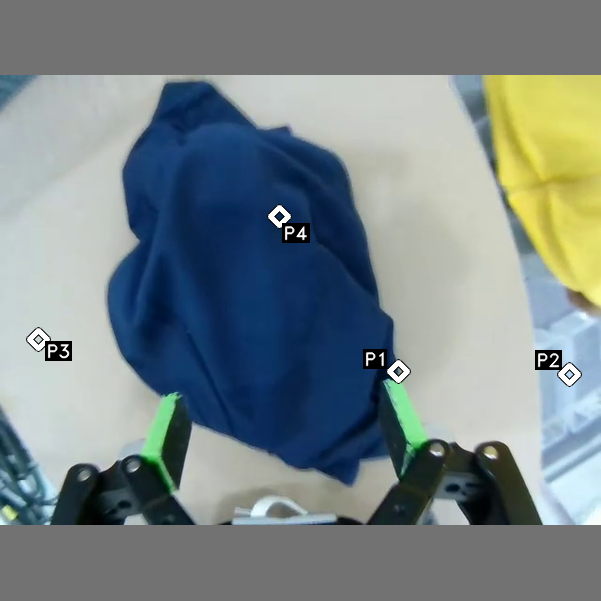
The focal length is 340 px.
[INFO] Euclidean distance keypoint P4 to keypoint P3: 29 centimetres
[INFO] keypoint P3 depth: 28 centimetres
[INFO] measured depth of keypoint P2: 110 centimetres
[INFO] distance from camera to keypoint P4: 16 centimetres
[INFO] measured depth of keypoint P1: 27 centimetres
